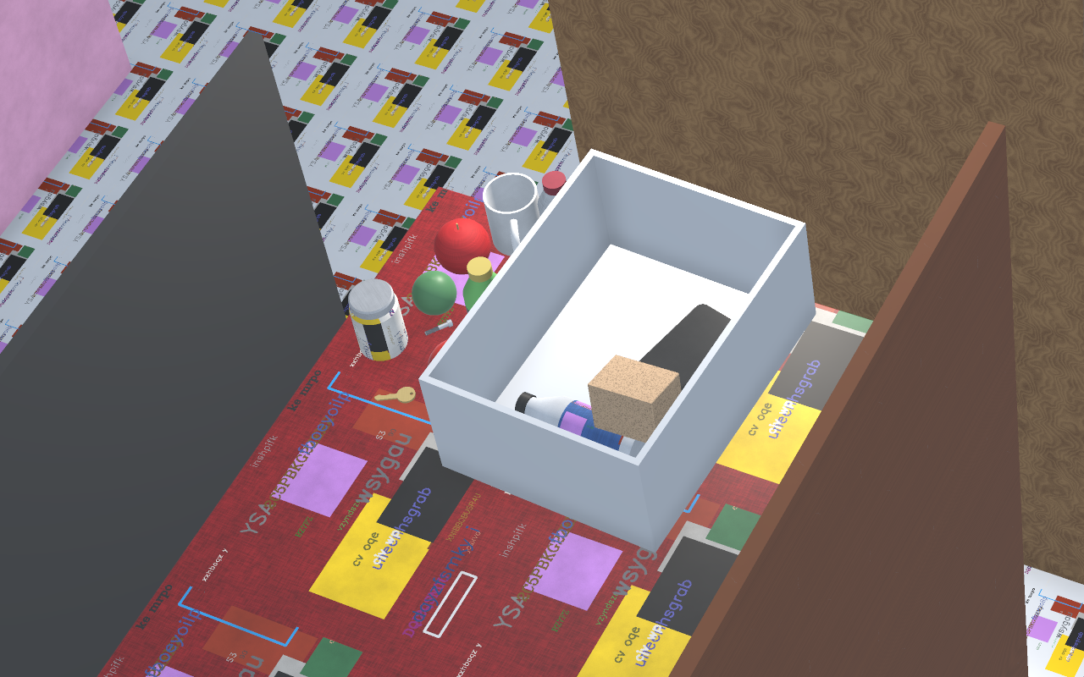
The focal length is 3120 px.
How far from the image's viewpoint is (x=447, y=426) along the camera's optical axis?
3.707 metres

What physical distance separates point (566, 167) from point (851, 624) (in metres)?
1.996

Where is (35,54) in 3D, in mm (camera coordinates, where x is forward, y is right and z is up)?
(5384, -874, 490)

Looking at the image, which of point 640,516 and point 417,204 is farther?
point 417,204

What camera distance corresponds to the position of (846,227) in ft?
14.098

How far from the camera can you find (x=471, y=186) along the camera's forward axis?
537.0 cm

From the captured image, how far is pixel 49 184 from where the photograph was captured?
5.518 m

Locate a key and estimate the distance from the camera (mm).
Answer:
(399, 395), 3865 mm

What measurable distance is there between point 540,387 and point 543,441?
0.240 metres

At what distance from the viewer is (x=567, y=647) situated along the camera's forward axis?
141.52 inches

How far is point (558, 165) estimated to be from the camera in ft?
17.627

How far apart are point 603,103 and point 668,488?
2.898ft

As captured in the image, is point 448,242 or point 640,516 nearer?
point 640,516

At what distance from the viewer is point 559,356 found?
3869mm

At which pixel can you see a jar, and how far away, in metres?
(377,320), 3.847 metres

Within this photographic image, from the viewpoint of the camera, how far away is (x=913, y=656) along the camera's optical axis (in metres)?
3.756

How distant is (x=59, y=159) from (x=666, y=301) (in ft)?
6.399

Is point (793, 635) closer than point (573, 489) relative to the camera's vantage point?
Yes

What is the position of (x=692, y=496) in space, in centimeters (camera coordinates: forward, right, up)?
(370.4, 17.8, -18.7)
